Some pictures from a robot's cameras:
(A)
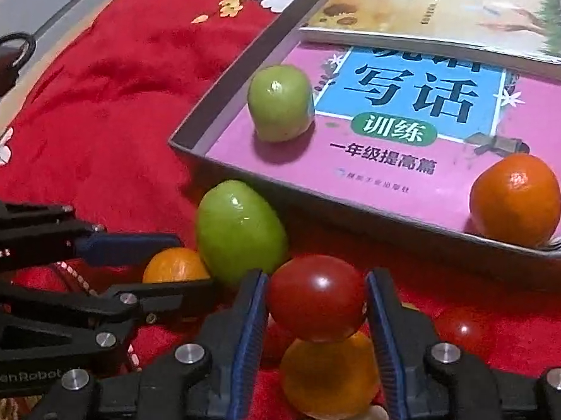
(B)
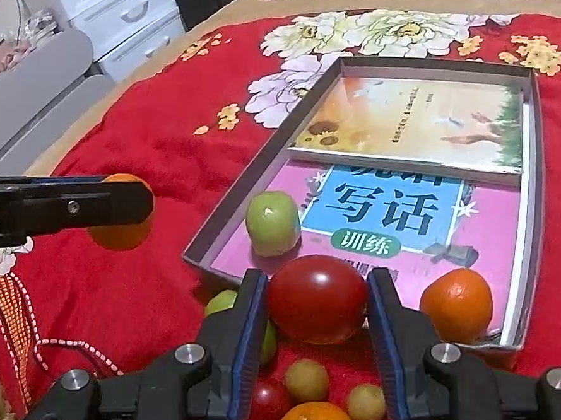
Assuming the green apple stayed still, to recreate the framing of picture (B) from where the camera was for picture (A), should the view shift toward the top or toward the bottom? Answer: toward the top
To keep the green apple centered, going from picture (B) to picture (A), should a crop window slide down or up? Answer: up
